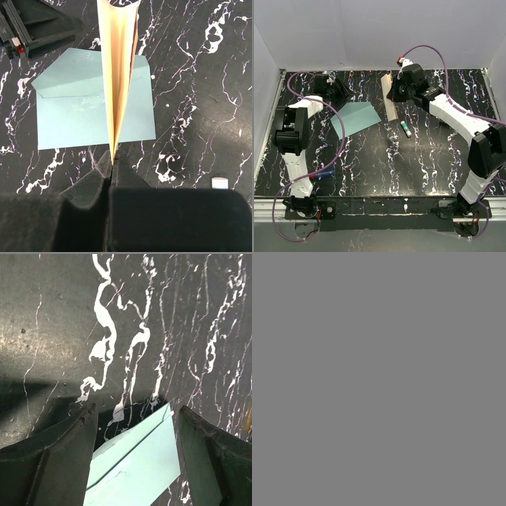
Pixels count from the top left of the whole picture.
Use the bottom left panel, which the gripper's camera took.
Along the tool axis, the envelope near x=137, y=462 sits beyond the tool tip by 0.3 in.
